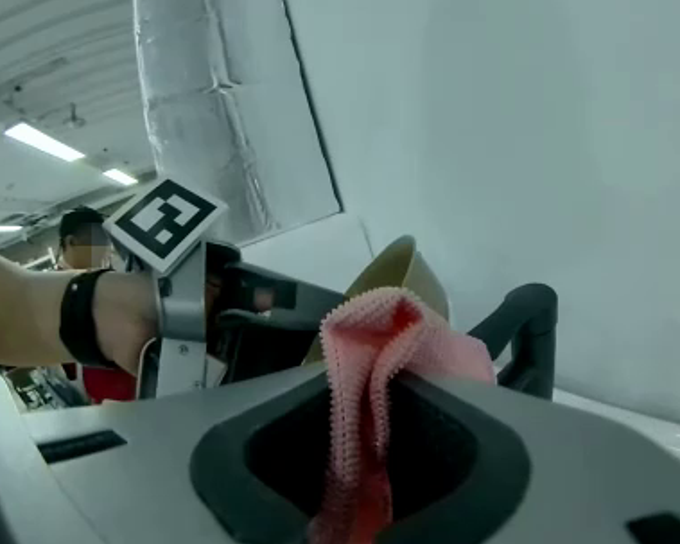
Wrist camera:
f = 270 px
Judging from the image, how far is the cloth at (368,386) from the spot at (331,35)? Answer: 57.8 centimetres
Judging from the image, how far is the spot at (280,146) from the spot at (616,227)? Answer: 59.5 centimetres
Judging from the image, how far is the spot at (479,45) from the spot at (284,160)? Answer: 45.4 centimetres
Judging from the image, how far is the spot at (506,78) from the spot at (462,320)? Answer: 35.6 centimetres
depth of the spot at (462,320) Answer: 41.9 centimetres
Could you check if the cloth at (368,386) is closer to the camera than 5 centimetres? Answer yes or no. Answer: no
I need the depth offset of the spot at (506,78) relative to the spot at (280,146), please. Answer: -35.3 centimetres
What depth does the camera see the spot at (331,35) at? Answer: 39.7 centimetres
